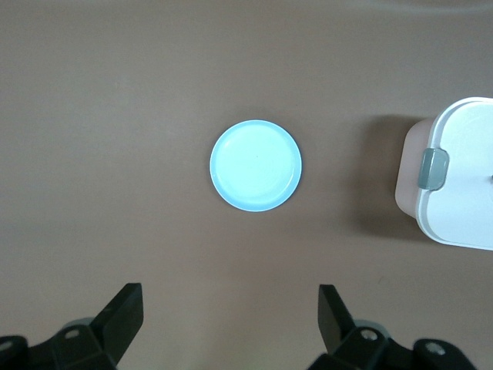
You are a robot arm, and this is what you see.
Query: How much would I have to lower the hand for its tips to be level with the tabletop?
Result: The tips are 18.5 inches up.
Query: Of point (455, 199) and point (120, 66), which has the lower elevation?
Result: Point (120, 66) is lower.
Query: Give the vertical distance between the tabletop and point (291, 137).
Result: It's 0.7 inches up.
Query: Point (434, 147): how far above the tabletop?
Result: Its height is 5.9 inches.
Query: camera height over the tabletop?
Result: The camera is at 24.6 inches.
